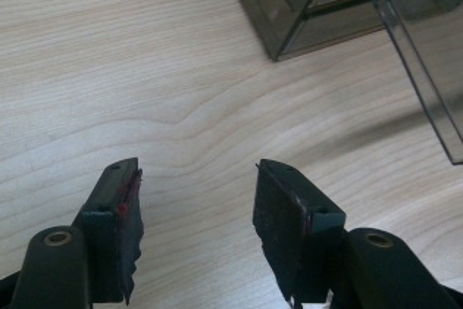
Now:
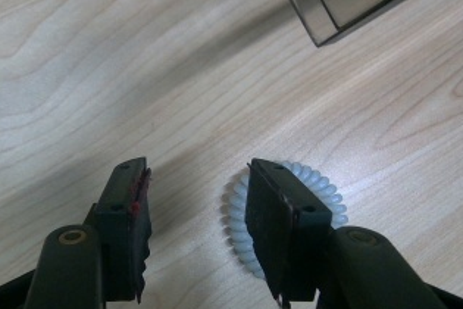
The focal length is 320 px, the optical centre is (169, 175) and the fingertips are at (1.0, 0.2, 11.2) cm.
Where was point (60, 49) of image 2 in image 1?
[213, 125]
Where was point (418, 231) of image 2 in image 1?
out of view
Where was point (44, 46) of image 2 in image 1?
[201, 120]
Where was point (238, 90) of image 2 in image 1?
[348, 181]
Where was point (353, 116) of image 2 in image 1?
[446, 221]
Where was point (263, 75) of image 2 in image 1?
[370, 173]
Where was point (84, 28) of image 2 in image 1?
[233, 113]
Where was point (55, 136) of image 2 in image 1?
[198, 189]
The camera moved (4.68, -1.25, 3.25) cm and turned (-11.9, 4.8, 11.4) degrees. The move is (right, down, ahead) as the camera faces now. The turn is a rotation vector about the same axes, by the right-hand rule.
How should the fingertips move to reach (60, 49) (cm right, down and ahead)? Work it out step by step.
In image 1: (213, 125)
Lens distortion: small
Without the rotation = (213, 125) rotated by (11.9, -4.8, -11.4) degrees = (170, 49)
Shift in x = 170 − 60 = 110 px
Pixels from centre = 170 − 169 = 1 px
Depth = (focal length × move right − pixels from centre × move ahead) / shift = (320 × 4.68 − 1 × 3.25) / 110 = (1497.6 − 3.25) / 110 = 1494.35 / 110 = 13.6 cm
Right of the camera = (x − centre x) × depth / focal length = (60 − 169) × 13.6 / 320 = -4.6 cm
Down from the camera = (y − centre y) × depth / focal length = (49 − 175) × 13.6 / 320 = -5.4 cm
From the fingertips = (right, down, depth) − fingertips = (-4.6, -5.4, 13.6) − (1.0, 0.2, 11.2) = (-5.6, -5.6, 2.4) cm
Would the fingertips close on that exact spot? no
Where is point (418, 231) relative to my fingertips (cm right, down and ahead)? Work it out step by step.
In image 1: out of view, so can't triangulate
Estimated depth ≈ 14.9 cm
Right of the camera = (x − centre x) × depth / focal length = (418 − 169) × 14.9 / 320 = 11.6 cm
Down from the camera = (y − centre y) × depth / focal length = (231 − 175) × 14.9 / 320 = 2.6 cm
From the fingertips = (right, down, depth) − fingertips = (11.6, 2.6, 14.9) − (1.0, 0.2, 11.2) = (10.6, 2.4, 3.7) cm
Would the fingertips close on that exact spot? no
